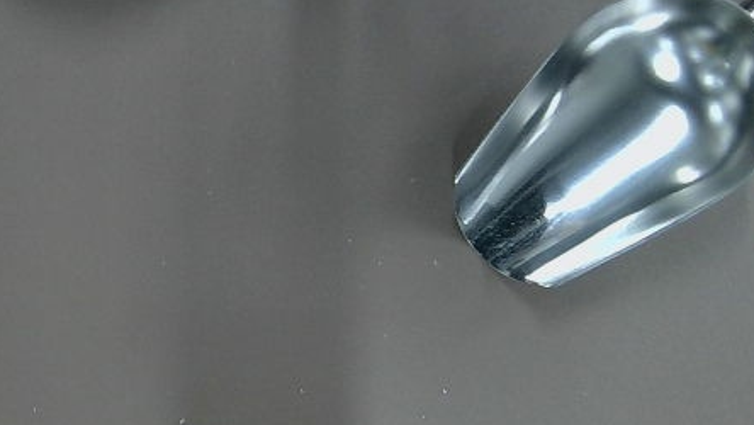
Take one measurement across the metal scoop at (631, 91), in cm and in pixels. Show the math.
True span ≈ 9.8 cm
Edge pixels: (592, 17), (696, 212)
Apparent span = √((696 - 592)² + (212 - 17)²) = 221 px
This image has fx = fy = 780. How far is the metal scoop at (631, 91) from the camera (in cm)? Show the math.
Distance = focal length × true span / apparent span = 780 × 9.8 / 221 = 34.6 cm
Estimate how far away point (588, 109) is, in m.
0.356
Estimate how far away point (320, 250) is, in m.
0.401
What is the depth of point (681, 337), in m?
0.369
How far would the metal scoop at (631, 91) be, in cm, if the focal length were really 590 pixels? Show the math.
Distance = focal length × true span / apparent span = 590 × 9.8 / 221 = 26.2 cm
